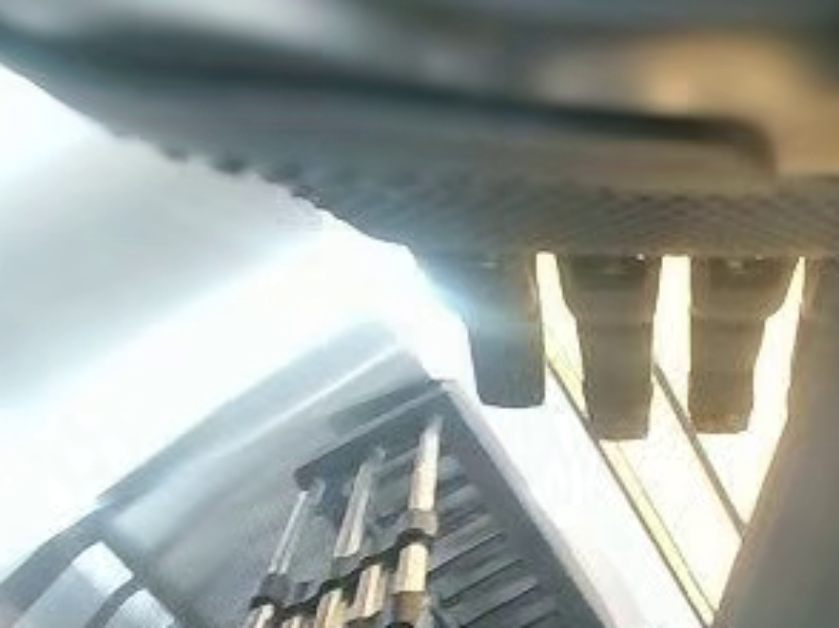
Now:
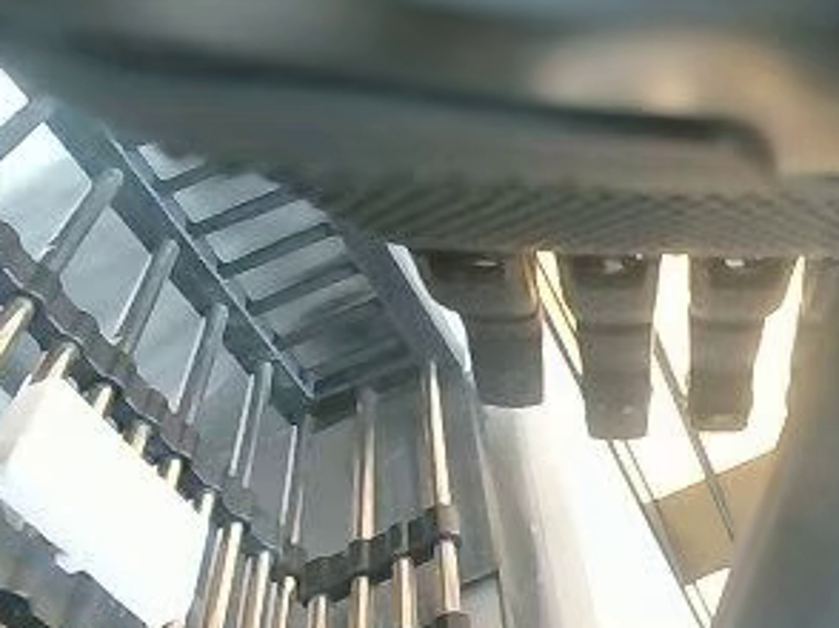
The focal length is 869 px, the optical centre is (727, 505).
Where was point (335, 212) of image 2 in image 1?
on the gripper
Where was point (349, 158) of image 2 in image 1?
on the gripper
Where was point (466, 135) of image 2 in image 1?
on the gripper
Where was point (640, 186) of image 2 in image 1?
on the gripper
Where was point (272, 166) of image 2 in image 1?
on the gripper
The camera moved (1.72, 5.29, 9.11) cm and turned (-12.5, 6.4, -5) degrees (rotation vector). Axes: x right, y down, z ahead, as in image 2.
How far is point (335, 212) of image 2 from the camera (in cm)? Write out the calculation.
In image 1: it moves with the camera, so can't triangulate
Depth ≈ 7.2 cm
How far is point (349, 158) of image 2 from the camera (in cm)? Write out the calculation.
In image 1: it moves with the camera, so can't triangulate
Depth ≈ 6.3 cm
